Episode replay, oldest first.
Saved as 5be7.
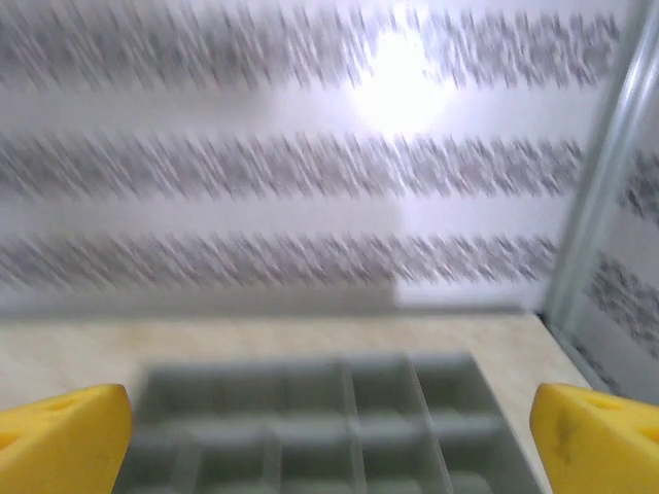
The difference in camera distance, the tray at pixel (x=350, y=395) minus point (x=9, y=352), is -15.2 centimetres.
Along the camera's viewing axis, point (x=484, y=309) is 61.6 centimetres out.
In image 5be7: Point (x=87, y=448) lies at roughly 7.8 centimetres from the camera.
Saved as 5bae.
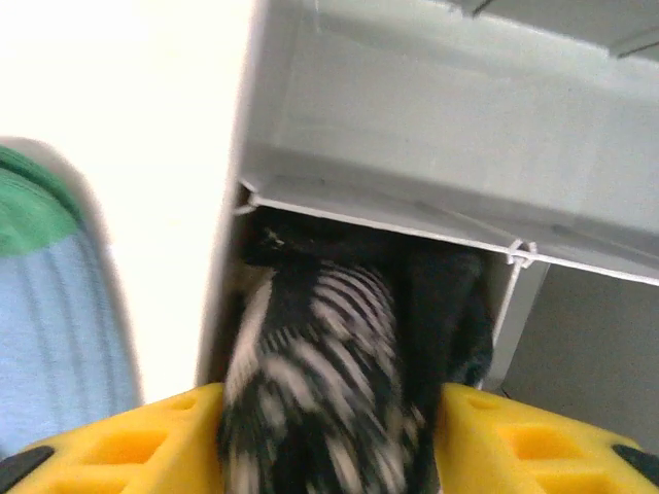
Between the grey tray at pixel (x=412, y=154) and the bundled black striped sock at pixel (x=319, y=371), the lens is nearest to the bundled black striped sock.
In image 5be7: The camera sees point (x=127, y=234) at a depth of 54.8 centimetres.
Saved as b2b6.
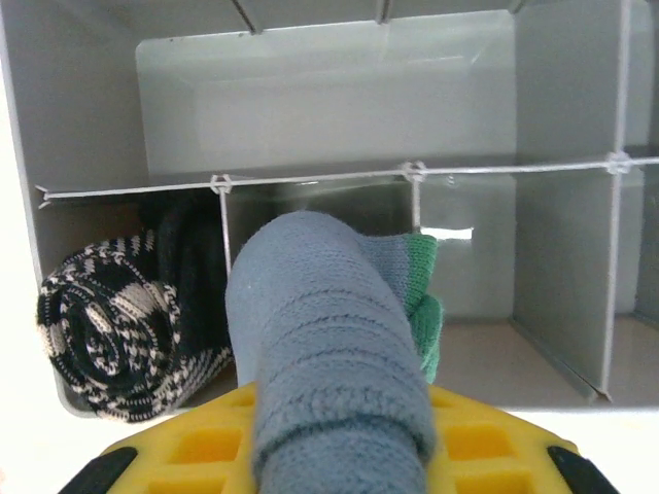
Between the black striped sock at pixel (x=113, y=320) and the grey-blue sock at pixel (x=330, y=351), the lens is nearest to the grey-blue sock.
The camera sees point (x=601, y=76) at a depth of 12.3 centimetres.
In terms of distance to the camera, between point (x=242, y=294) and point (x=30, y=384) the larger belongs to point (x=30, y=384).
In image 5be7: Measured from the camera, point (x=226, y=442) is 31.1 centimetres away.
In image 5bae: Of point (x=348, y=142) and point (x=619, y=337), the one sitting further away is point (x=348, y=142).
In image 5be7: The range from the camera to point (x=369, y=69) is 46.4 centimetres.
